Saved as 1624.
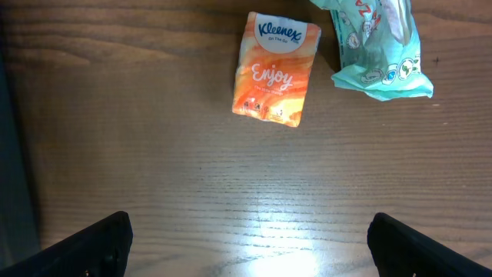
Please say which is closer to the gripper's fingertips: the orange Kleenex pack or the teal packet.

The orange Kleenex pack

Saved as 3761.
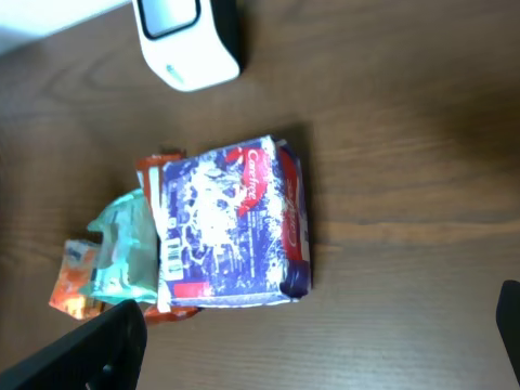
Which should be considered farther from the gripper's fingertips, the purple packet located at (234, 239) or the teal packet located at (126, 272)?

The teal packet

